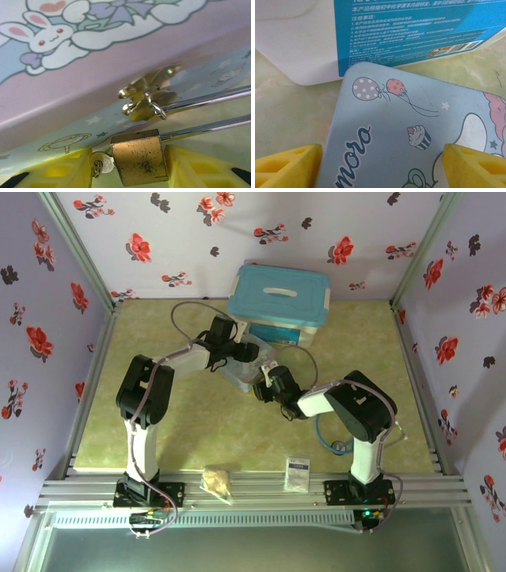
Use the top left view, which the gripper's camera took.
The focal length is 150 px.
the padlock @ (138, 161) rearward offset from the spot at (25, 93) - 1.5 in
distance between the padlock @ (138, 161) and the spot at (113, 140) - 0.7 in
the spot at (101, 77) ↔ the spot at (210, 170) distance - 2.6 in
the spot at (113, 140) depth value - 3.1 in
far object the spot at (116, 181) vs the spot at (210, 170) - The spot at (116, 181)
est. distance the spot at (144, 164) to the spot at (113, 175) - 1.1 in
